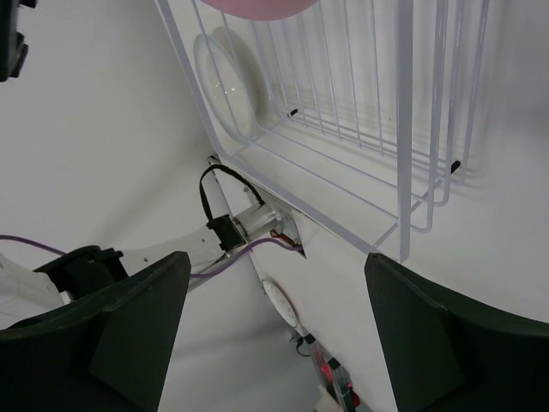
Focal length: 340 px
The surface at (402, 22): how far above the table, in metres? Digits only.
0.110
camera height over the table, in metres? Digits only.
0.240
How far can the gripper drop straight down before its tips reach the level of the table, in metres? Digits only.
0.202
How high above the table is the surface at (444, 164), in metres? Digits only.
0.000
